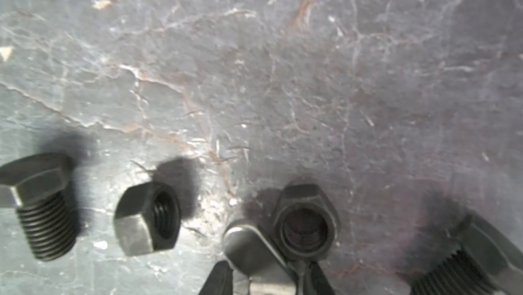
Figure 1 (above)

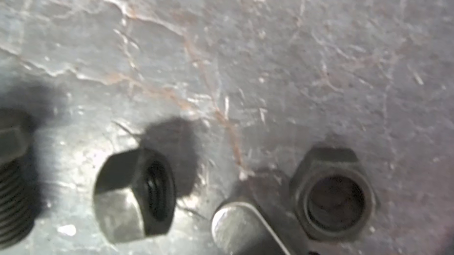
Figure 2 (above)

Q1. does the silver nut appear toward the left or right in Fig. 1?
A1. left

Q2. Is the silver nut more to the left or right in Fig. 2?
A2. left

